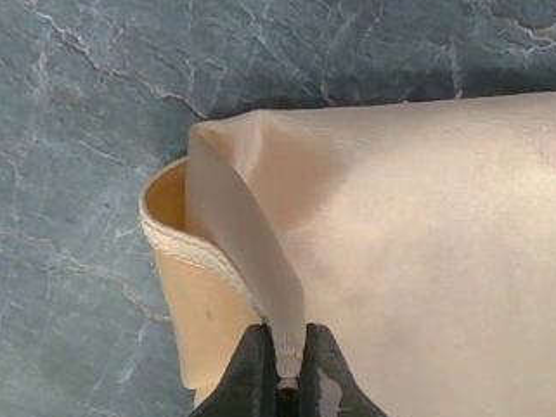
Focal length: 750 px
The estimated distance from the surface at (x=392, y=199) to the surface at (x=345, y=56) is 0.038 m.
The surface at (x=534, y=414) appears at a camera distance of 0.221 m.
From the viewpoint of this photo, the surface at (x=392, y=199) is 0.187 m away.
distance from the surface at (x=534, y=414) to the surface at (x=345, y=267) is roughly 0.080 m
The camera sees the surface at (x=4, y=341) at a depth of 0.203 m.
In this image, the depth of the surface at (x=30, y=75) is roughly 0.171 m.
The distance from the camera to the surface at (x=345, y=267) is 0.195 m.
